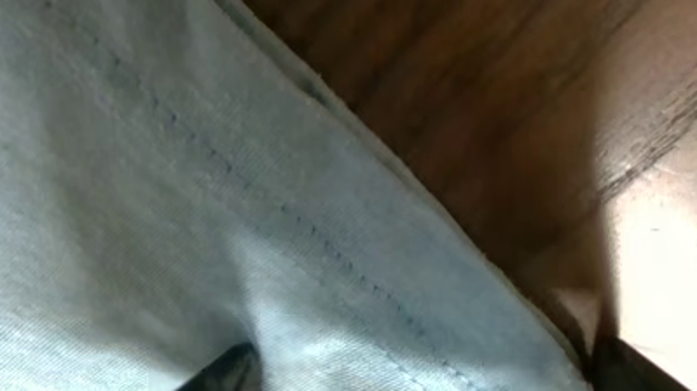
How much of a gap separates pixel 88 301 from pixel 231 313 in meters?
0.02

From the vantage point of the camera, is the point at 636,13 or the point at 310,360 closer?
the point at 636,13

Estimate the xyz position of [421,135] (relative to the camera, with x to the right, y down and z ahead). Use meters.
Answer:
(0.010, -0.008, 0.075)

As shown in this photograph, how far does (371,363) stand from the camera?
0.09 meters

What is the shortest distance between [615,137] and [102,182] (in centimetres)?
7.0

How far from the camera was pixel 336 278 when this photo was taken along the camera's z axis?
8.5cm

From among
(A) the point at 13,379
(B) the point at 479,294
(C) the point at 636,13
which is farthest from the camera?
(A) the point at 13,379

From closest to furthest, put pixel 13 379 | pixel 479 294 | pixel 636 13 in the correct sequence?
pixel 636 13 < pixel 479 294 < pixel 13 379

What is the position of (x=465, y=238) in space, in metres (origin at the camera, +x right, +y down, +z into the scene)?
(0.017, 0.006, 0.081)

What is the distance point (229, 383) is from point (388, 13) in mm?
55

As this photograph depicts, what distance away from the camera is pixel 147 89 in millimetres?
75

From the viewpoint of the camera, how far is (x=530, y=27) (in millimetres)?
66

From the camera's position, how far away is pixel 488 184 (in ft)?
0.25

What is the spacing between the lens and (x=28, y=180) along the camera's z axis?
0.276 ft

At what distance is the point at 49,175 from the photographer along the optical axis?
83 mm

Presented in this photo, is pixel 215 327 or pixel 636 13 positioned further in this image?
pixel 215 327

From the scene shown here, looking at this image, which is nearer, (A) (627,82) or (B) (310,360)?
(A) (627,82)

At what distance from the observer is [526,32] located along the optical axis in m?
0.07

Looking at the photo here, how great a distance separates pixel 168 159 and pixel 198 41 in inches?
0.68

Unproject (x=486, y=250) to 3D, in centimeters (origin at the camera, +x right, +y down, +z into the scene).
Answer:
(2.1, 0.8, 8.2)

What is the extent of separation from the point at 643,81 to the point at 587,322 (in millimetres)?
40

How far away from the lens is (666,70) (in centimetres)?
6.6

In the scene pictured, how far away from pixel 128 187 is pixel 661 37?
7.3 cm
